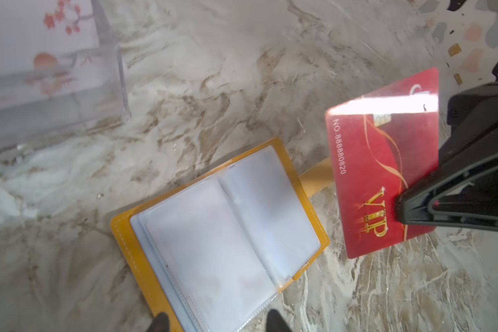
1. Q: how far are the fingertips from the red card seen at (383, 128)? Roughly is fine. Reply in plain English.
Approximately 12 cm.
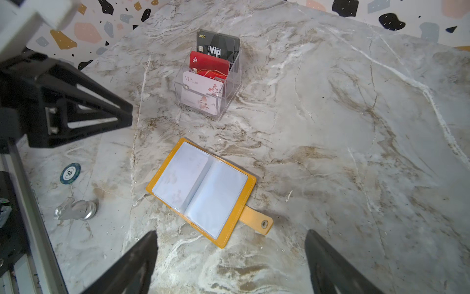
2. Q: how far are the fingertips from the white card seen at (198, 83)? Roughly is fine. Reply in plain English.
Approximately 27 cm.
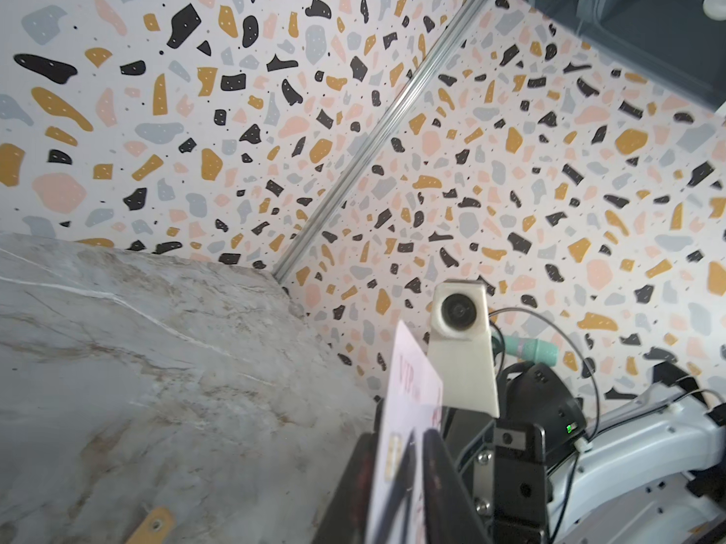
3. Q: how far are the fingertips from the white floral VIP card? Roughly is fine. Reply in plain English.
Approximately 2 cm.
